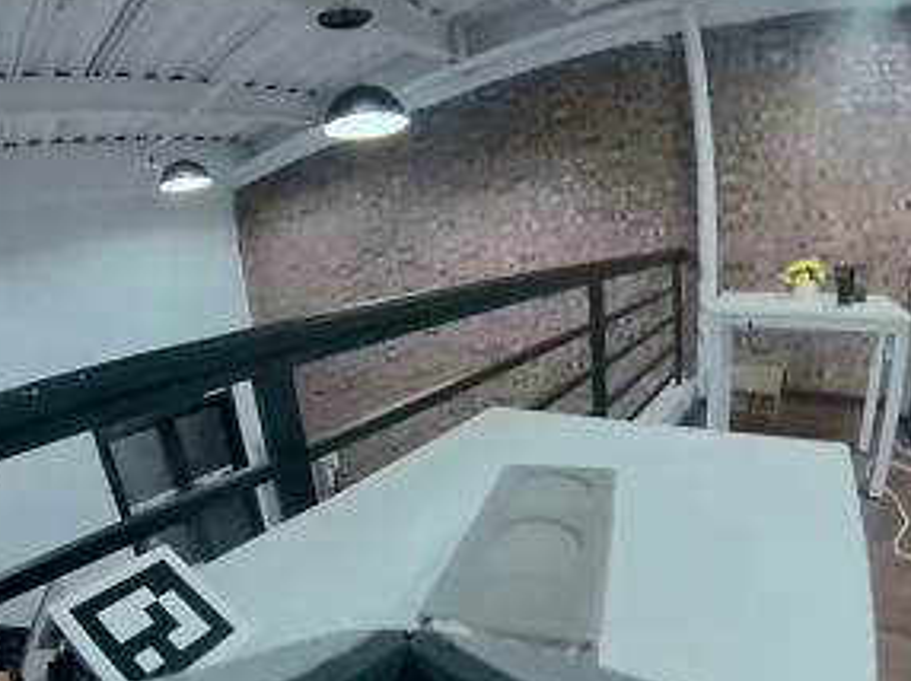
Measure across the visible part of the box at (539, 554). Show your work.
True size ≈ 10.8 cm
Opposite edges: (460, 547), (606, 561)
Size in the image = sqrt((606 - 460)^2 + (561 - 547)^2) = 147 px
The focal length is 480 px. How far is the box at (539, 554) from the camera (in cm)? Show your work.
Distance from the camera = focal length * true size / size in the image = 480 * 10.8 / 147 = 35.3 cm
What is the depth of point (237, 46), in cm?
284.6
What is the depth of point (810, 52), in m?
1.801
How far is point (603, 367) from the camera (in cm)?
173.1
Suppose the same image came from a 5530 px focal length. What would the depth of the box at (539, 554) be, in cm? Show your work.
Distance from the camera = focal length * true size / size in the image = 5530 * 10.8 / 147 = 406.3 cm
